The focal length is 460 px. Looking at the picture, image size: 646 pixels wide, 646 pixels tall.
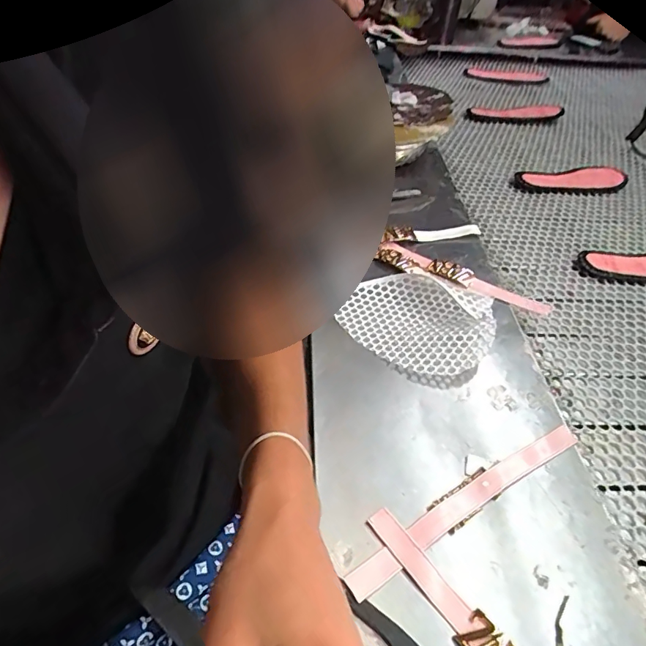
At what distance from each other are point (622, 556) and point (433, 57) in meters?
1.289

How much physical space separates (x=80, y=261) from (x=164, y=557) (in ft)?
1.135

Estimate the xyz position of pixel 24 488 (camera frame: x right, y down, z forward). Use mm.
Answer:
(-162, 89, 250)

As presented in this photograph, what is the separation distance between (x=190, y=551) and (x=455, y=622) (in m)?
0.239

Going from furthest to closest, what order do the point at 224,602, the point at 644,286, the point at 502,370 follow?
the point at 644,286, the point at 502,370, the point at 224,602

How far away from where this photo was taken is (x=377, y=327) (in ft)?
1.759

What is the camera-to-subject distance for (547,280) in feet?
2.116

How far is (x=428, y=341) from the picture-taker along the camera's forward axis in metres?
0.509

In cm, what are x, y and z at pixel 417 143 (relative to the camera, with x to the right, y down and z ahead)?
(15.1, -28.7, 73.9)

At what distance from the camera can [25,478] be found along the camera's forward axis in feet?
0.810

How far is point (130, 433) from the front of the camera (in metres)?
0.310

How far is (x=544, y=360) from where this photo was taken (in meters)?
0.544

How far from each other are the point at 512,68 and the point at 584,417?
1106 millimetres

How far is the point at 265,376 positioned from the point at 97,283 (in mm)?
160

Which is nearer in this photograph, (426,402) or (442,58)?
(426,402)

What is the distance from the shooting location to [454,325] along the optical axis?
0.528 metres

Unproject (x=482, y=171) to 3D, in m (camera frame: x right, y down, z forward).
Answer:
(0.293, -0.278, 0.847)

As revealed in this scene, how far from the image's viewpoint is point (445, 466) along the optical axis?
42.1 centimetres

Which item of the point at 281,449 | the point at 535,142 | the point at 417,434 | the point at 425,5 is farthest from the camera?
the point at 425,5

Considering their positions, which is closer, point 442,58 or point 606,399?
point 606,399

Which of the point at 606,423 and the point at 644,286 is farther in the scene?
the point at 644,286

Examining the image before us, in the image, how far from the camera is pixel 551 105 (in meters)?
1.045

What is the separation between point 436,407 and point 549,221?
1.480ft
